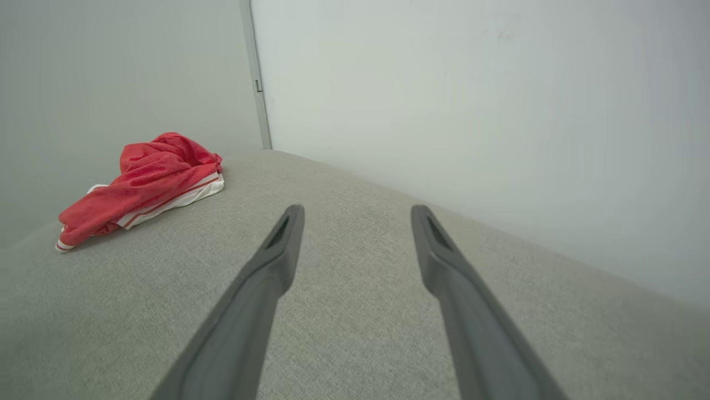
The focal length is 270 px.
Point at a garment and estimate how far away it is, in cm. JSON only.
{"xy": [145, 180], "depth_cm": 34.9}
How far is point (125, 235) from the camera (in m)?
0.349
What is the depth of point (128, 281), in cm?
28.6
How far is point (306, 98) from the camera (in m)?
0.751
